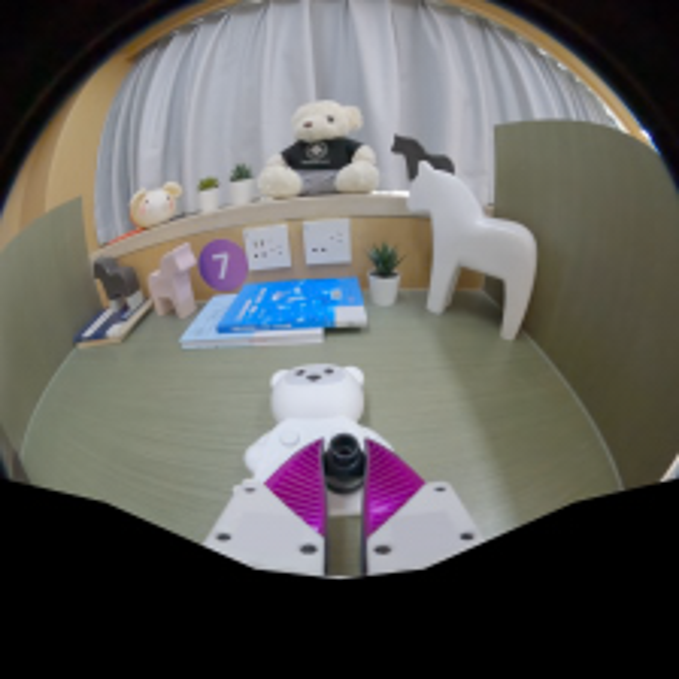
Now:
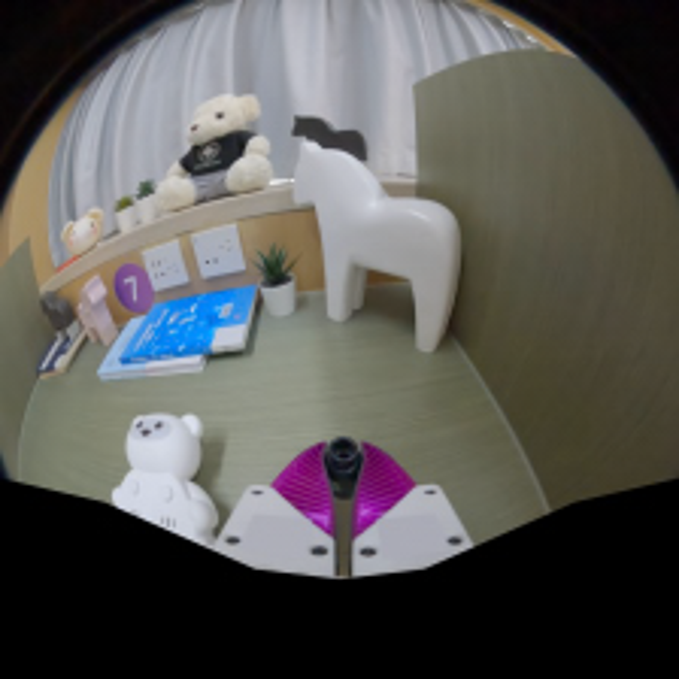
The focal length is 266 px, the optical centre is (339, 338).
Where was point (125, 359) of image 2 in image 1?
[224, 328]
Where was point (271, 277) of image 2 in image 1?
[383, 269]
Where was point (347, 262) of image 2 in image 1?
[454, 264]
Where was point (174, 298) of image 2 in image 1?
[269, 280]
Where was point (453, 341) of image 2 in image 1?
[523, 333]
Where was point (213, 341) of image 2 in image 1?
[336, 316]
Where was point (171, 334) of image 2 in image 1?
[281, 309]
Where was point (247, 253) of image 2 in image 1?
[354, 247]
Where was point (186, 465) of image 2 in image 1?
[355, 410]
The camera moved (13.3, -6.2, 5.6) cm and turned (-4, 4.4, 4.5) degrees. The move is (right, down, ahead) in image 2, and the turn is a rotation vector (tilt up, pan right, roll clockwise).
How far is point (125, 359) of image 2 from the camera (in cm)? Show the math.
In image 1: (224, 328)
Lens distortion: too large to triangulate
Depth: about 31.9 cm
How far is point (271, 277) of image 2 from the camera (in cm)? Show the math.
In image 1: (383, 269)
Lens distortion: small
Corrected for the turn = (383, 269) rotated by (4, -4.4, -4.5) degrees = (357, 247)
Parallax in x = 357 - 271 = 86 px
Pixels from centre = 357 - 339 = 18 px
Depth = (focal length * move right - pixels from centre * move ahead) / parallax = (266 * 13.3 - 18 * 5.6) / 86 = (3537.8 - 100.8) / 86 = 3437 / 86 = 40.0 cm
